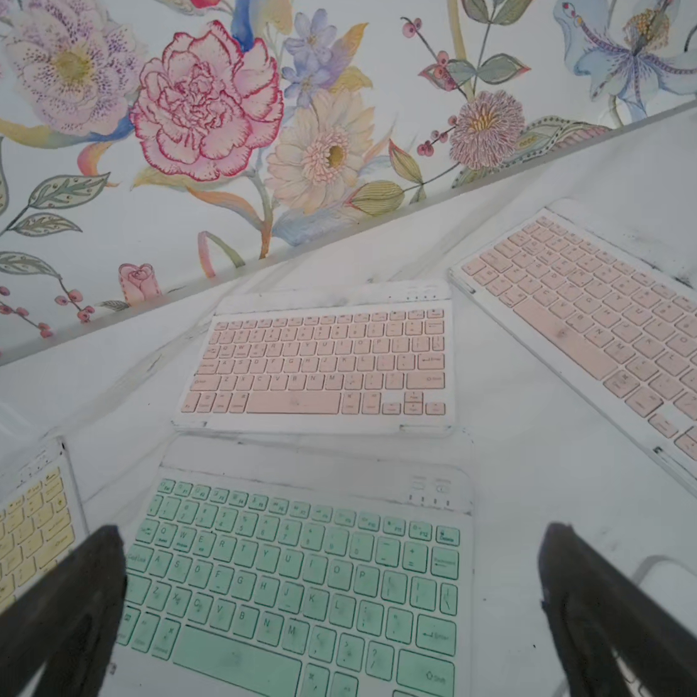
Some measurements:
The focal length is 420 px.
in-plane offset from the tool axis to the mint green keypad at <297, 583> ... left: 1 in, down: 7 in
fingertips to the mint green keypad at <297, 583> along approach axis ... 4 in
